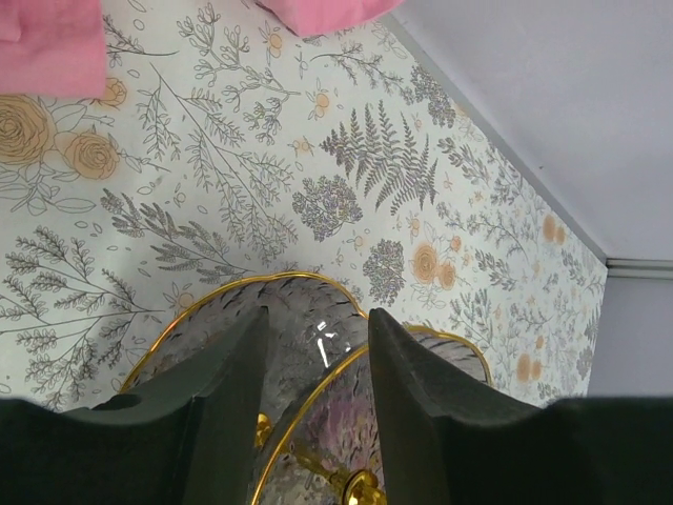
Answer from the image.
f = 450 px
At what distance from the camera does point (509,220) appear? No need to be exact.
It's about 58 centimetres away.
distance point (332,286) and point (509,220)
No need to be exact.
roughly 32 centimetres
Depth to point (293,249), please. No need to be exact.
Point (293,249) sits about 35 centimetres away.
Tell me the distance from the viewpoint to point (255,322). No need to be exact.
That's 12 centimetres.
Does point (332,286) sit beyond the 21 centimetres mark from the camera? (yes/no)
Yes
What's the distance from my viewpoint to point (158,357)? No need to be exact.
That's 28 centimetres.
